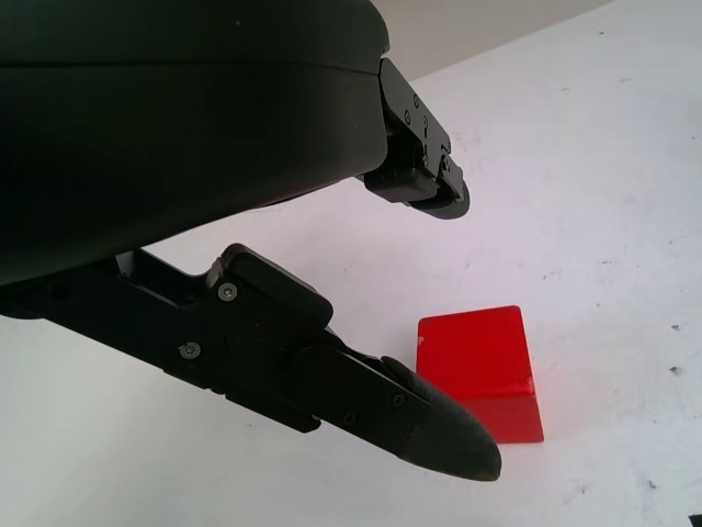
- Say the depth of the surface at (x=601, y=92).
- 13.8 inches.
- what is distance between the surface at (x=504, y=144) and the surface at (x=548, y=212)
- 3.8 inches.
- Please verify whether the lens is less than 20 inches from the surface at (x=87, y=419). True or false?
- True.
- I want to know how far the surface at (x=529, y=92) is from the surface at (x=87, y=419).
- 18.2 inches.
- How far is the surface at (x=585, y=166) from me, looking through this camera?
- 11.9 inches.
